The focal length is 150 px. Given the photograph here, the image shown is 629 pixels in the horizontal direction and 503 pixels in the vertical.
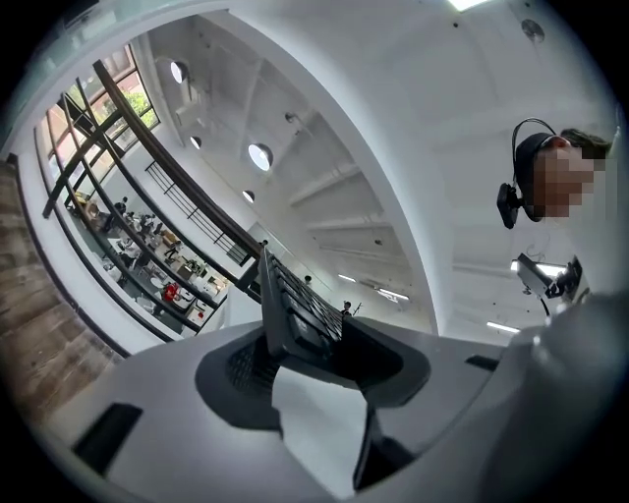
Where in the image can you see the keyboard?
(294,308)

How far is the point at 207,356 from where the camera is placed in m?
0.046

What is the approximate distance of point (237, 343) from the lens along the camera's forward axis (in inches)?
2.27

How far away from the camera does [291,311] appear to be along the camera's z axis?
0.256ft
